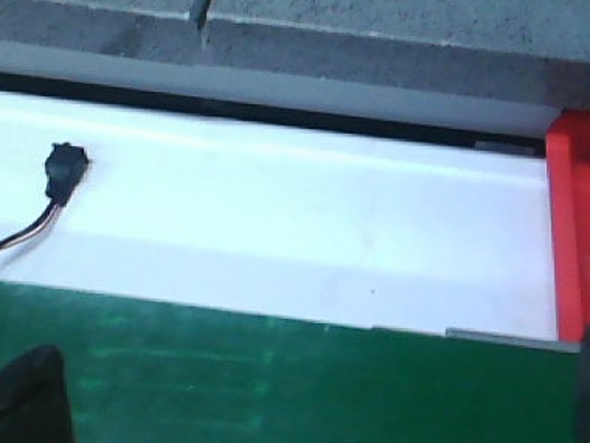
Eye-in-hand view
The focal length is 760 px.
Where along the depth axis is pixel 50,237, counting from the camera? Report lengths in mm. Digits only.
458
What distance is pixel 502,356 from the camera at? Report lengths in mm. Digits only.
337
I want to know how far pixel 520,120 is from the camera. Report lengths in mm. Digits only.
478
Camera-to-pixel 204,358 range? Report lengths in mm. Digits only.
337
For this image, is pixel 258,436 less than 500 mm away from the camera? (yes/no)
yes
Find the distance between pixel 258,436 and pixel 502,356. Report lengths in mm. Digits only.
111
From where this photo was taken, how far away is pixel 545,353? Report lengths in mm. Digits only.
338
